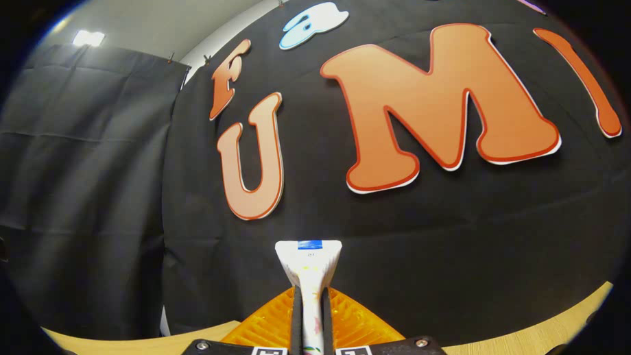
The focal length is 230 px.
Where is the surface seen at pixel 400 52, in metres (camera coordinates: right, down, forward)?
(0.152, -0.255, 0.311)

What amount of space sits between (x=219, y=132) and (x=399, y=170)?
0.561 meters

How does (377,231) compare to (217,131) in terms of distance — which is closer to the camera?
(377,231)

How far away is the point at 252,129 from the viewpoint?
532mm

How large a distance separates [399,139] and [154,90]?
1035 mm

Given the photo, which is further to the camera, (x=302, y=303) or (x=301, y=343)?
(x=302, y=303)

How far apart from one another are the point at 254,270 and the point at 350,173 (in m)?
0.356

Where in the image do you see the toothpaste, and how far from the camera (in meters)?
[308,262], 0.143 meters

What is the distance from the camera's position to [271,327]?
0.248 feet

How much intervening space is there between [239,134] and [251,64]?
0.923ft

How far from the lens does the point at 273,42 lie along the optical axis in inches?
21.87

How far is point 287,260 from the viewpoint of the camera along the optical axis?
0.479ft

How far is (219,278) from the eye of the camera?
55.4 centimetres

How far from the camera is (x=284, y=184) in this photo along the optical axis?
449 millimetres

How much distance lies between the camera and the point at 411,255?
0.950 ft

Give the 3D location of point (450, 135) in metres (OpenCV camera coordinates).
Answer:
(0.189, -0.071, 0.263)

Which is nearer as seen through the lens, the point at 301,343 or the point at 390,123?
the point at 301,343

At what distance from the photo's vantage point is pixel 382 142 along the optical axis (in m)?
0.327
